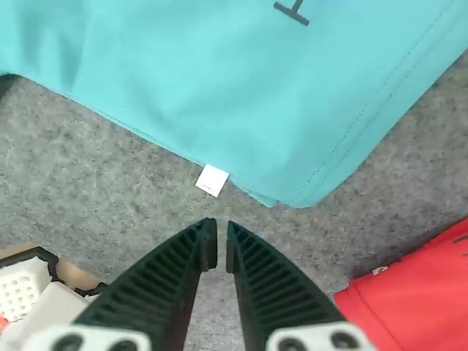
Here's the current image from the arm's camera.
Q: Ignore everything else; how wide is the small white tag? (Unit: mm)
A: 16 mm
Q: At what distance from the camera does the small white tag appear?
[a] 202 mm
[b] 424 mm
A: a
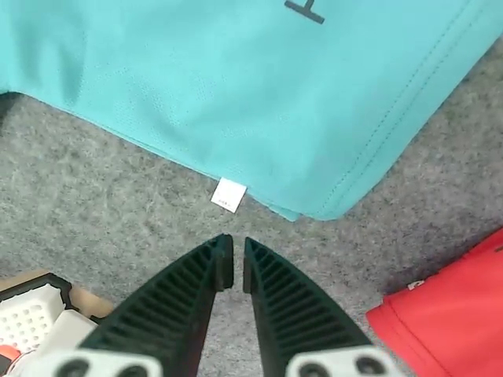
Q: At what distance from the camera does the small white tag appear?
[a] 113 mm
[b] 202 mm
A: b
